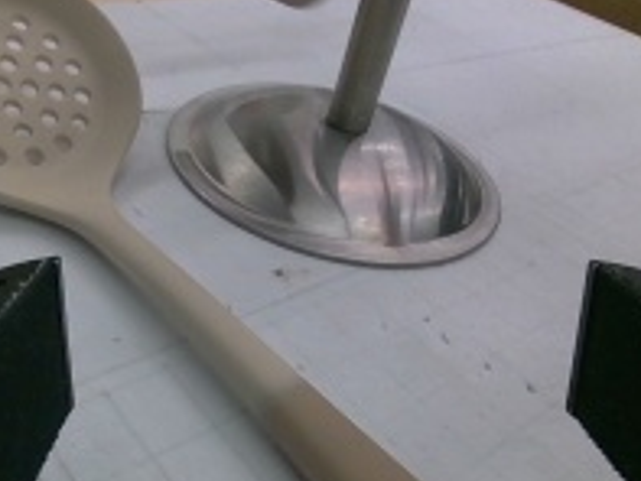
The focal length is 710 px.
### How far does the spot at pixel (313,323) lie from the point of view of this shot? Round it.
approx. 23cm

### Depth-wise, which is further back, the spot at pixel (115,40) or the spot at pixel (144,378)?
the spot at pixel (115,40)

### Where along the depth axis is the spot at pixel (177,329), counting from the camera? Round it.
approx. 21cm

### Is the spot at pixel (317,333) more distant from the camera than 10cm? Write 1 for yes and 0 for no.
1

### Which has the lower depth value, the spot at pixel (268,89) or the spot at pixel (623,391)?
the spot at pixel (623,391)

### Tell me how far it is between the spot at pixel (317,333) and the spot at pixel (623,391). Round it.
approx. 13cm

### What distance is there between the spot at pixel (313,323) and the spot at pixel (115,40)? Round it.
approx. 15cm

